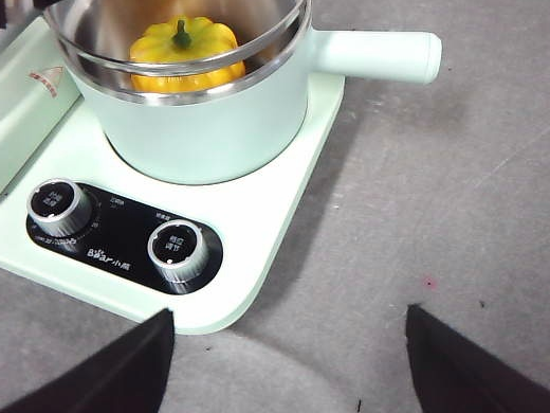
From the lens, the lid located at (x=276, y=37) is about 26.7 cm away.
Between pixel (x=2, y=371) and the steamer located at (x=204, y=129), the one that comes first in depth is the steamer located at (x=204, y=129).
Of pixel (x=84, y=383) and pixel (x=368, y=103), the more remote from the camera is pixel (x=368, y=103).
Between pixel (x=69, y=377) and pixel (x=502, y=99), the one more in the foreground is pixel (x=69, y=377).
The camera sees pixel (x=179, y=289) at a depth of 28.9 cm.
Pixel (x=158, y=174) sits 32.6 cm from the camera.
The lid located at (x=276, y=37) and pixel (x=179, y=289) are 15.7 cm apart.
